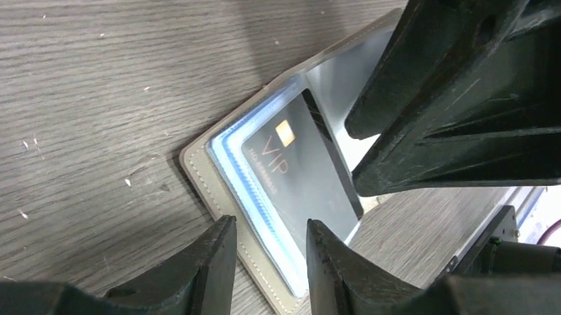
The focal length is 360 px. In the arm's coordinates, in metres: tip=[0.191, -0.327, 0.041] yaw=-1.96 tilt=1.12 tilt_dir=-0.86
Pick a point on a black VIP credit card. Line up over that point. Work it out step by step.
Black VIP credit card: pixel (290, 151)
Spot straight below the gripper: (244, 224)
Error right in the picture ~ 0.024 m
Error up in the picture ~ 0.036 m
Picture right, in the arm's axes = (cos(yaw), sin(yaw)) = (cos(-1.96), sin(-1.96)) = (-0.379, -0.925)
Picture up, in the arm's axes = (-sin(yaw), cos(yaw)) = (0.925, -0.379)
Move = error right * picture right + error up * picture up = 0.024 * (-0.379, -0.925) + 0.036 * (0.925, -0.379) = (0.024, -0.036) m
Target = tip + move = (0.191, -0.327) + (0.024, -0.036) = (0.215, -0.363) m
Distance to move = sqrt(0.024**2 + (-0.036)**2) = 0.043 m
Lined up before the move (within 0.02 m)? 0.043 >= 0.02, so no
